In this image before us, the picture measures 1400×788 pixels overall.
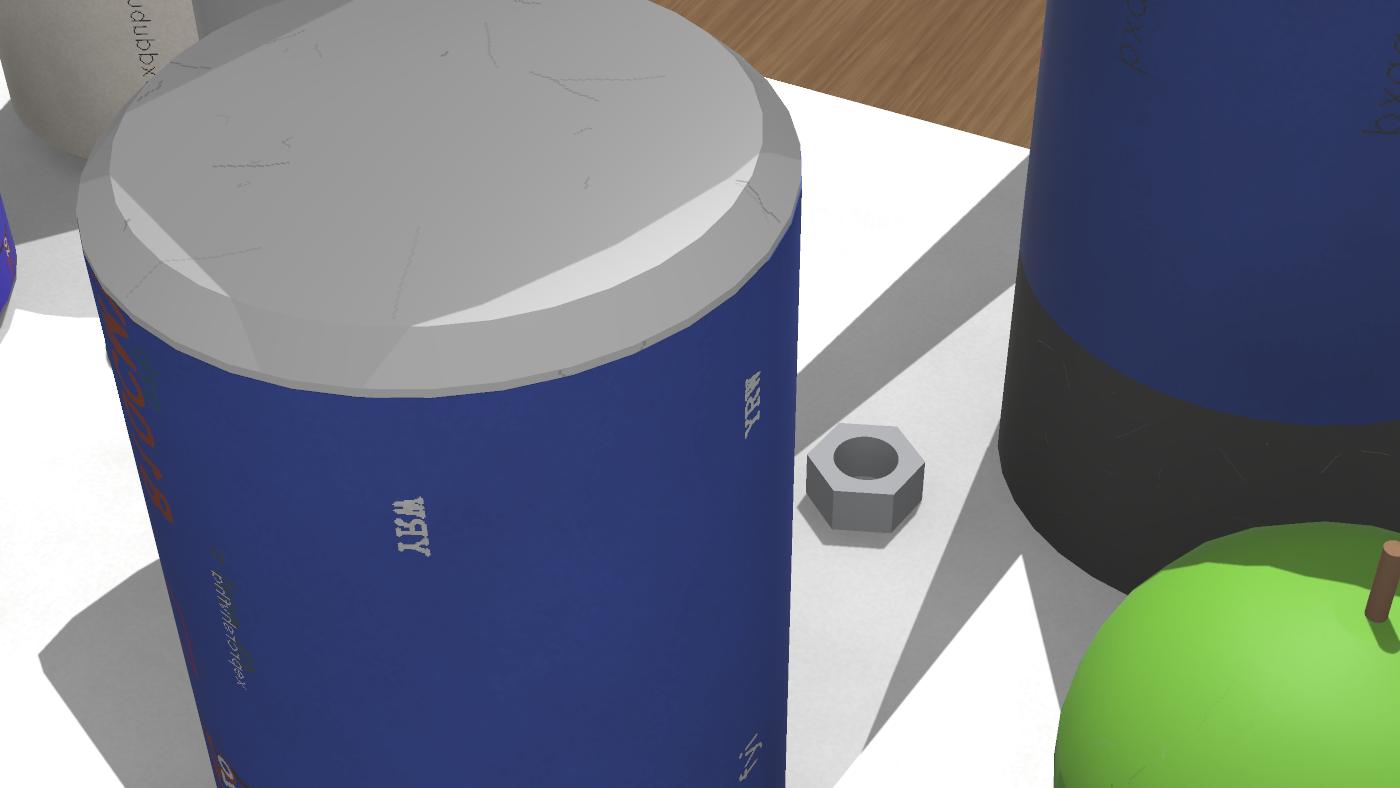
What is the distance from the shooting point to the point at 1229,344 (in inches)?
10.79

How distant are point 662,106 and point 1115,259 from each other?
9.1 centimetres

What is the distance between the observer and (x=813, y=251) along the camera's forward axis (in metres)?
0.378

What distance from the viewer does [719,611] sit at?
0.221 meters

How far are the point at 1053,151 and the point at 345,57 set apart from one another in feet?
0.357

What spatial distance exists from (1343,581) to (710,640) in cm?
7.2

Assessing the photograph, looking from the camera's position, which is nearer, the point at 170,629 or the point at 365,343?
the point at 365,343

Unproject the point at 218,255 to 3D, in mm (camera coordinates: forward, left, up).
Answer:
(193, 45, 13)

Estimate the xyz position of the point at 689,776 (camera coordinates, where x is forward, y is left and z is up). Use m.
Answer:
(0.233, 0.001, -0.043)

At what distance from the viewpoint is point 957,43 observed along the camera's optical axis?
5.592 ft

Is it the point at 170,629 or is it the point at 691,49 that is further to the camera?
the point at 170,629

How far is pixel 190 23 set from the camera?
0.372 m

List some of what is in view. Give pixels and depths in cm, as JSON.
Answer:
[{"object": "nut", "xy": [868, 460], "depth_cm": 32.9}]

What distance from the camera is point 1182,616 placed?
233mm

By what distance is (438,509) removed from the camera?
193mm

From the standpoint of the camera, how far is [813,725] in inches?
11.47

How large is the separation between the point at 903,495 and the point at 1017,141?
51.47 inches

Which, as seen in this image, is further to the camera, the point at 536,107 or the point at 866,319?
the point at 866,319
